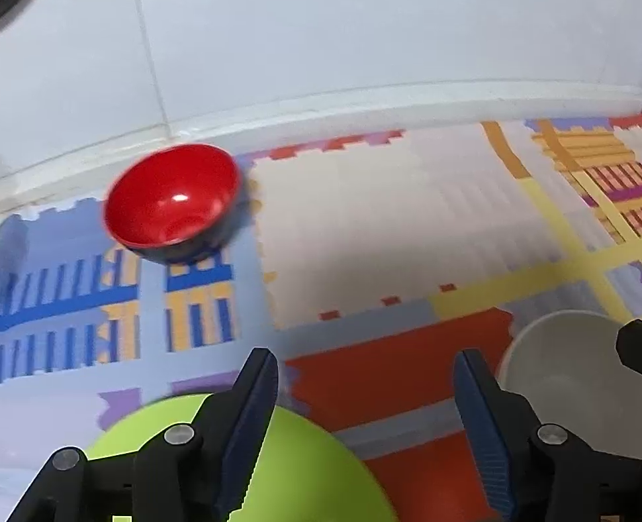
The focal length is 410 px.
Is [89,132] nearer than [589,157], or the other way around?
[89,132]

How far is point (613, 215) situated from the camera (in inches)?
13.88

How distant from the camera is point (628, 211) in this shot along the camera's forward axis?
356 millimetres

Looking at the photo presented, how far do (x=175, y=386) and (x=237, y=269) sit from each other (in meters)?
0.107

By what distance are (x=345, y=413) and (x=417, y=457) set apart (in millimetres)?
55

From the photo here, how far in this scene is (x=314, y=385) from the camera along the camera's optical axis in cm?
26.5

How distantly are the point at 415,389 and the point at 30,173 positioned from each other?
16.93 inches

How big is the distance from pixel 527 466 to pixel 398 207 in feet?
1.021

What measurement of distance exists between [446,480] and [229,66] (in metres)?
0.375

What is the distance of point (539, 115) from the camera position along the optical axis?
0.442 m

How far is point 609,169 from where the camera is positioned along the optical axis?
0.401 metres

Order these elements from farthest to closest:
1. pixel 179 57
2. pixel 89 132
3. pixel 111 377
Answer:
pixel 89 132
pixel 179 57
pixel 111 377

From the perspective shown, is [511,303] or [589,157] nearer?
[511,303]

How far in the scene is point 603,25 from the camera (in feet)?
1.188

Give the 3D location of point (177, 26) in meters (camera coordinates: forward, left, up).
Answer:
(0.296, 0.130, 0.200)

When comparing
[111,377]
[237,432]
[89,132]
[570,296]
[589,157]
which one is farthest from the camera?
[589,157]

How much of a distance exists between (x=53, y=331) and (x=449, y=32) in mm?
470

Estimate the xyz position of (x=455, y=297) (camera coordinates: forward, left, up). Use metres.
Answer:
(0.303, -0.104, -0.028)

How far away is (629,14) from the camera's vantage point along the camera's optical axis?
0.347 metres

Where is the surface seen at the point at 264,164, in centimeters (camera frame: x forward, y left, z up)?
(39.3, 5.7, 9.5)

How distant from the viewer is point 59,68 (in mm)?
285

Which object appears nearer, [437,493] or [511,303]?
[437,493]

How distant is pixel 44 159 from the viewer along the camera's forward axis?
0.349 meters
